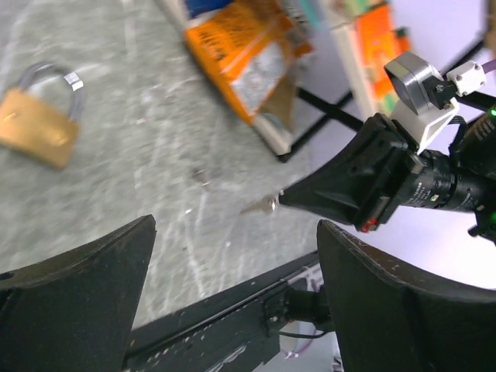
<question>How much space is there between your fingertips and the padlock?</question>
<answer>Looks like 0.236 metres.</answer>
